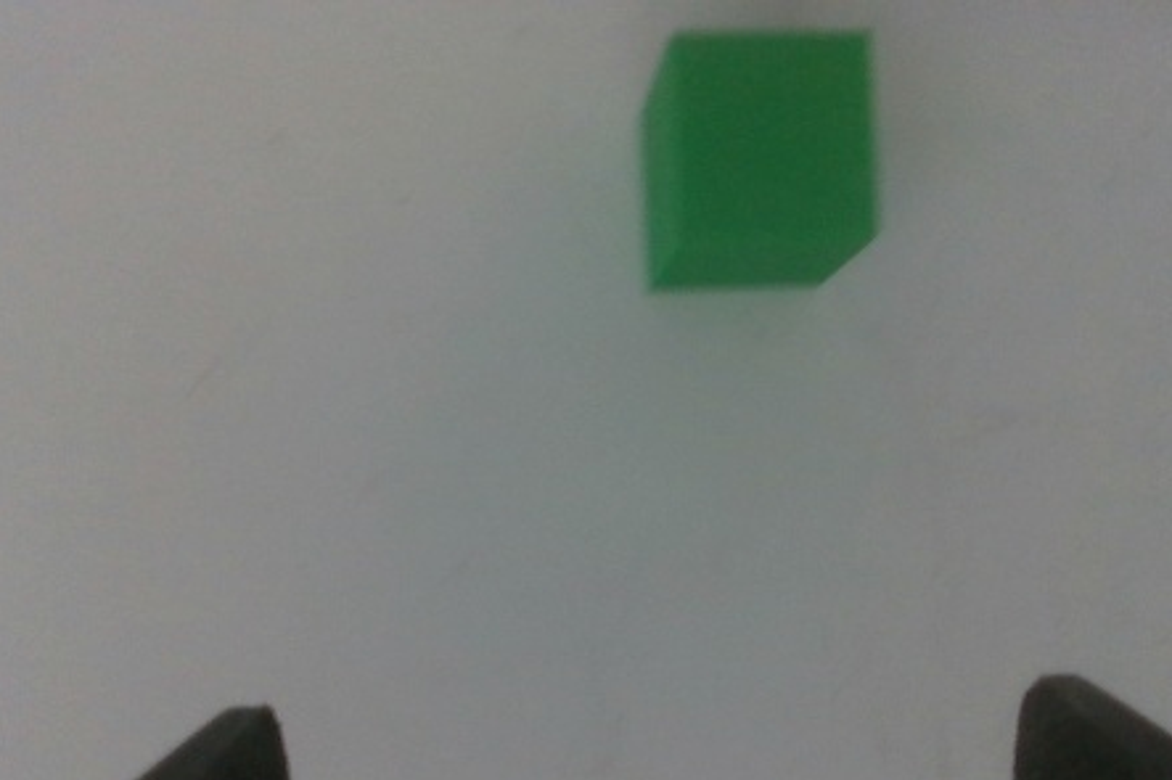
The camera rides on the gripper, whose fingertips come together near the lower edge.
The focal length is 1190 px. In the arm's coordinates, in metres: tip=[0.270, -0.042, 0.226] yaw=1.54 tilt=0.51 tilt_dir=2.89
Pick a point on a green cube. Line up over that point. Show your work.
Green cube: pixel (760, 109)
Going straight down, the gripper lands at: (564, 679)
Offset right in the image ≈ 0.049 m
Offset up in the image ≈ 0.135 m
Image right, in the arm's axes = (cos(yaw), sin(yaw)) = (cos(1.54), sin(1.54)) = (0.031, 1.000)
Image up, in the arm's axes = (-sin(yaw), cos(yaw)) = (-1.000, 0.031)
Move = offset right × image right + offset up × image up = 0.049 × (0.031, 1.000) + 0.135 × (-1.000, 0.031) = (-0.133, 0.053) m
Target = tip + move = (0.270, -0.042) + (-0.133, 0.053) = (0.137, 0.011) m
Distance to move = √((-0.133)² + 0.053²) = 0.143 m
Lined up before the move (within 0.02 m)? 0.143 ≥ 0.02, so no
